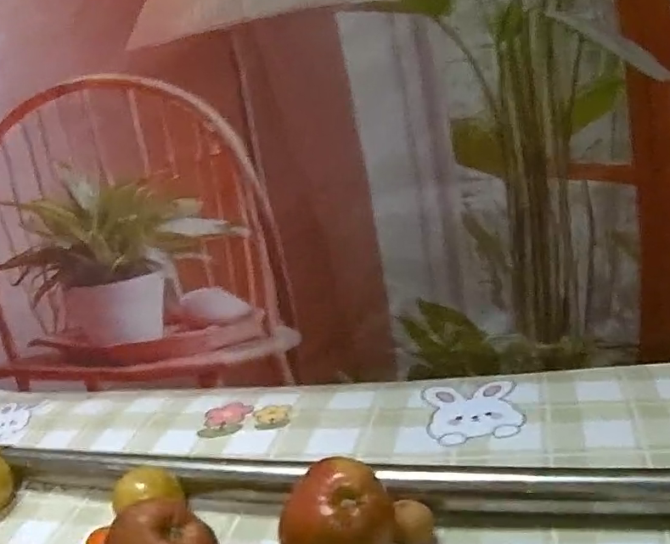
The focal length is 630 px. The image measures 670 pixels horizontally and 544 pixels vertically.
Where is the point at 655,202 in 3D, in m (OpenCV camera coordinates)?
(0.356, -0.093, 0.650)

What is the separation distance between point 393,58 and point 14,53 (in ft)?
1.50

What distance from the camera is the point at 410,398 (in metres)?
0.51

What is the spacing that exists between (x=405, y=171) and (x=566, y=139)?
17.9 centimetres

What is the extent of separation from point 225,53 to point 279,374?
0.40 meters

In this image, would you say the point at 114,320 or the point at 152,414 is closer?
the point at 152,414

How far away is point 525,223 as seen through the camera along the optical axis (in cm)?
68.4

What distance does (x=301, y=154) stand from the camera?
69.6 centimetres

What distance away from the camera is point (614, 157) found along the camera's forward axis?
642 mm

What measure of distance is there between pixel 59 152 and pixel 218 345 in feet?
1.05

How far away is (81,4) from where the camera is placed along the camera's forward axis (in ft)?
2.17

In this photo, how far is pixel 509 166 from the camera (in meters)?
0.67

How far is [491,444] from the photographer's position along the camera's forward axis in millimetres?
430

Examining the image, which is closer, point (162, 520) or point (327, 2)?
point (162, 520)

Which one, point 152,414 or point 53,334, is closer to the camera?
point 152,414

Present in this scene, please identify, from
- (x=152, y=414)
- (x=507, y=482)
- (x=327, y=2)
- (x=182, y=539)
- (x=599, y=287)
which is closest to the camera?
(x=182, y=539)

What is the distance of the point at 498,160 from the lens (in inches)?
26.22

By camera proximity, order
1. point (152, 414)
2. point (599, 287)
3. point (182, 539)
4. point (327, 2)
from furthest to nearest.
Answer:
point (599, 287)
point (327, 2)
point (152, 414)
point (182, 539)

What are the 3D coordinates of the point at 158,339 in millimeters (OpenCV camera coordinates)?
(-228, 83, 800)

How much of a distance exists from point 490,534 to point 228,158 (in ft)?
1.66

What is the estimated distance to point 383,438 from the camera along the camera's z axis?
0.46 meters

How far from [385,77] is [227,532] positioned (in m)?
0.48

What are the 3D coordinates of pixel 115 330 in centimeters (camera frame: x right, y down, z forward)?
(-28.8, 7.0, 80.6)
